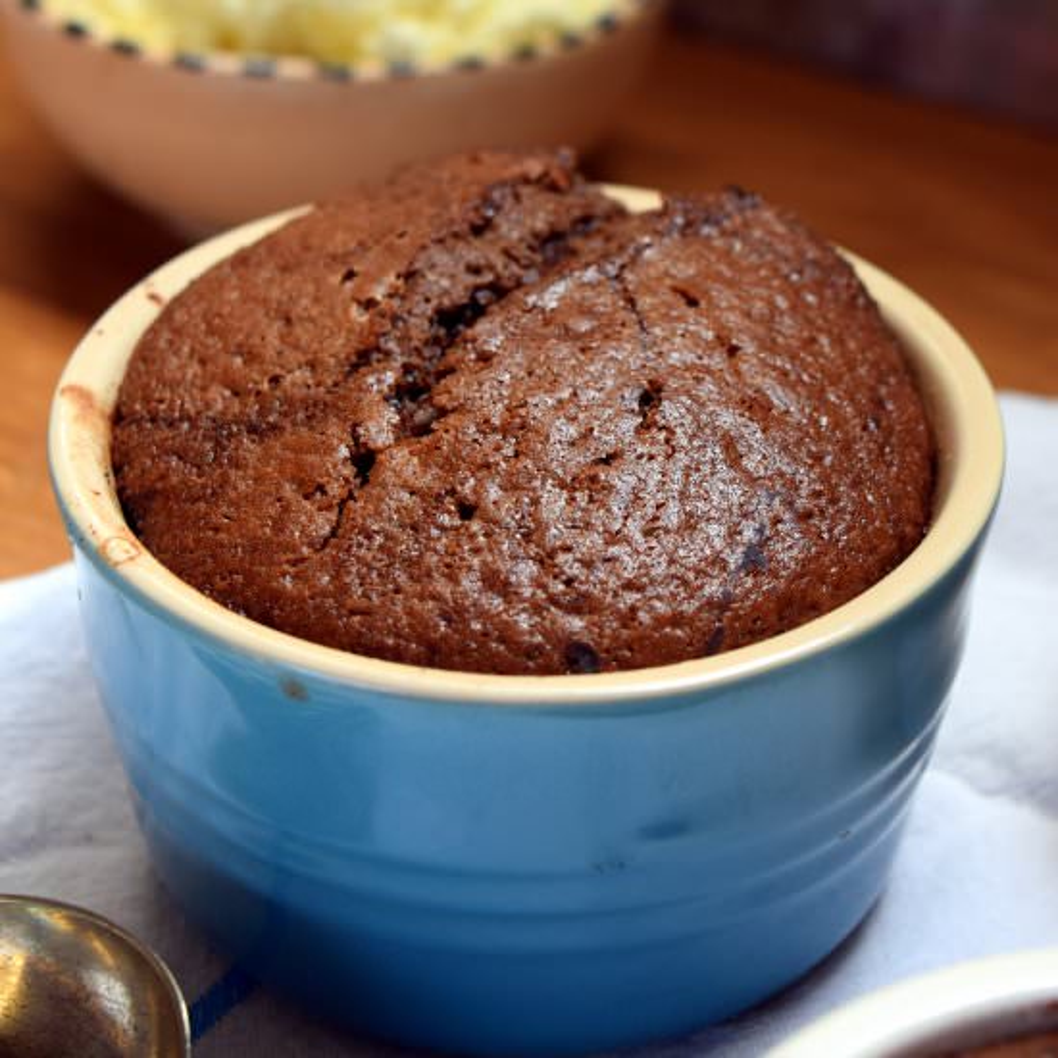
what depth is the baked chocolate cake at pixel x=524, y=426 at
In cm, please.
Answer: roughly 24.3 centimetres
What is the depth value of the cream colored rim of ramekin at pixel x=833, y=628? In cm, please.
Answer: roughly 22.6 centimetres
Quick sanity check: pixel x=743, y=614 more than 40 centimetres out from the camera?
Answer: no
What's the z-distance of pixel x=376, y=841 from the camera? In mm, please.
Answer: roughly 228 millimetres
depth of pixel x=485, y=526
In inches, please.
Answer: roughly 9.3 inches
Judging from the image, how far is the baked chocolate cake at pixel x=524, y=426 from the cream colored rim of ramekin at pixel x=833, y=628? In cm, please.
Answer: roughly 3.7 centimetres
